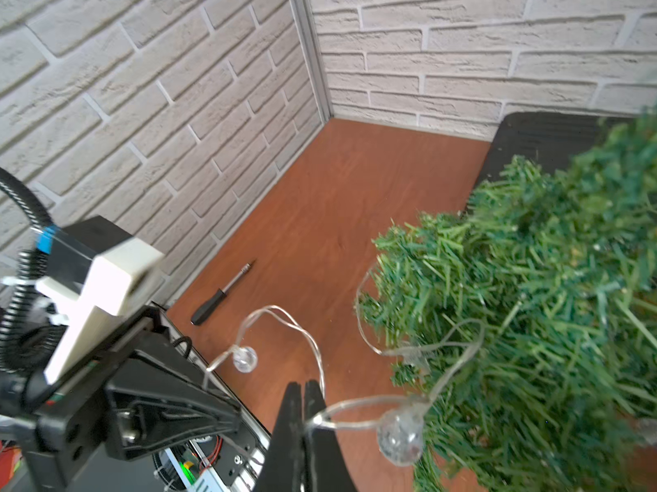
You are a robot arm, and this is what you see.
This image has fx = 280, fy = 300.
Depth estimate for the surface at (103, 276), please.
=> 12.5 cm.
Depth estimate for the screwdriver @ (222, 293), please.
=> 58.0 cm.
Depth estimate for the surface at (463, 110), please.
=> 64.4 cm.
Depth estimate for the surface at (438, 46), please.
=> 58.7 cm.
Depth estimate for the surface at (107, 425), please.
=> 16.0 cm.
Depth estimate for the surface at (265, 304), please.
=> 55.3 cm.
